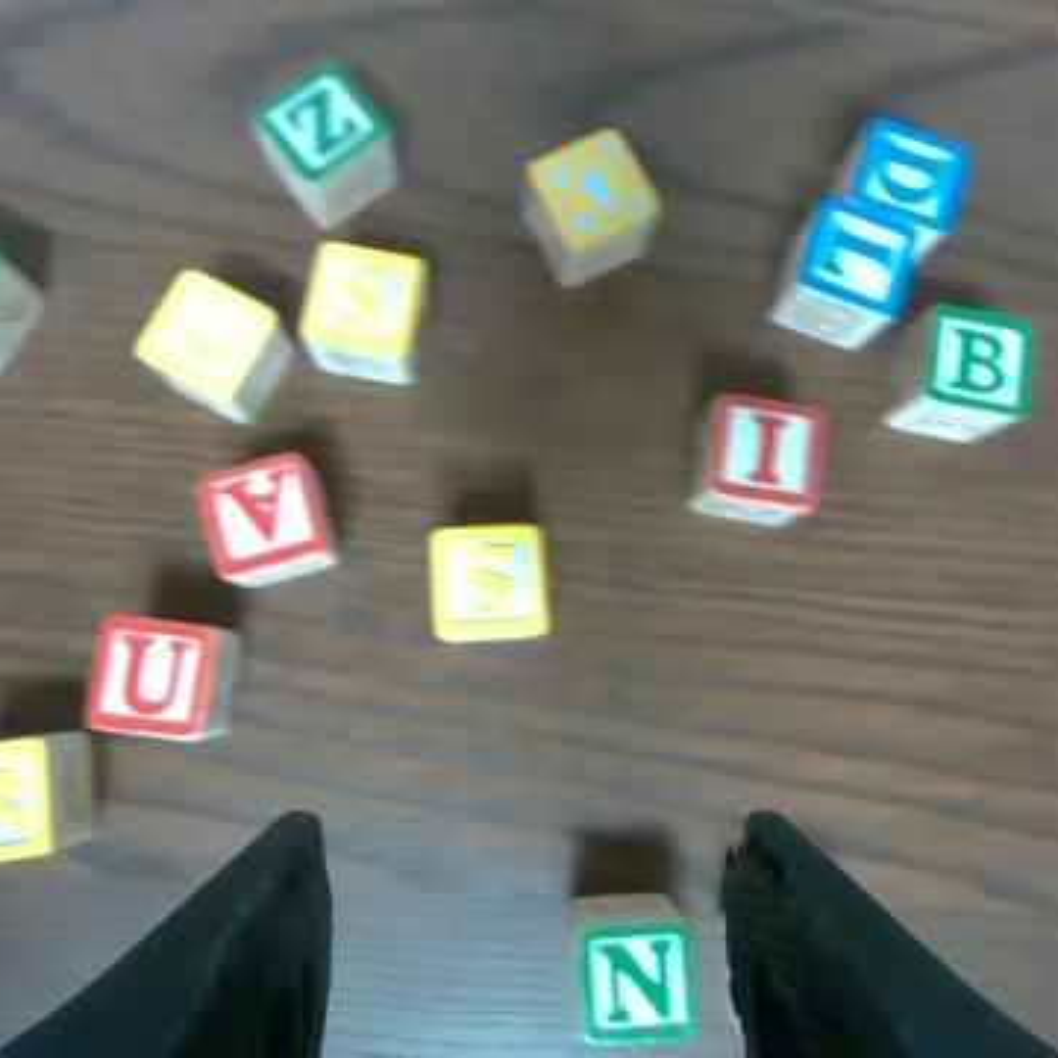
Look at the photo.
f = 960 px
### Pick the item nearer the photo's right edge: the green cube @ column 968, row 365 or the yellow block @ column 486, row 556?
the green cube

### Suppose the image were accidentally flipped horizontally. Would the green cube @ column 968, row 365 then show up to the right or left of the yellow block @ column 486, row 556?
left

